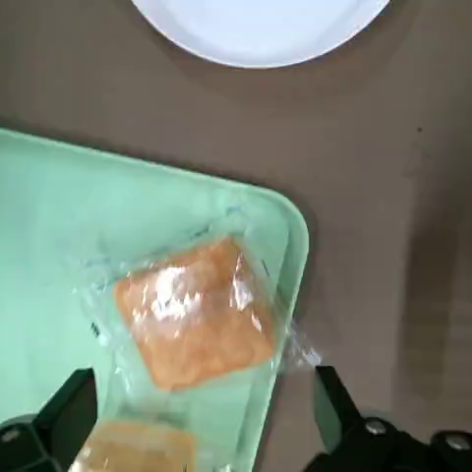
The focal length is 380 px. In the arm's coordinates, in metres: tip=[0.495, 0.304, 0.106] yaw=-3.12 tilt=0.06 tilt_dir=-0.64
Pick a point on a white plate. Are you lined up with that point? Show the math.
White plate: at (258, 25)
Going straight down, the gripper lands at: (220, 323)
Error right in the image ≈ 0.023 m
Error up in the image ≈ 0.180 m
Image right, in the arm's axes = (cos(yaw), sin(yaw)) = (cos(-3.12), sin(-3.12)) = (-1.000, -0.022)
Image up, in the arm's axes = (-sin(yaw), cos(yaw)) = (0.022, -1.000)
Move = error right × image right + error up × image up = 0.023 × (-1.000, -0.022) + 0.180 × (0.022, -1.000) = (-0.019, -0.181) m
New position = tip + move = (0.495, 0.304) + (-0.019, -0.181) = (0.476, 0.123) m
Distance to move = √((-0.019)² + (-0.181)²) = 0.182 m
Lined up (within 0.02 m)? 0.182 ≥ 0.02, so no
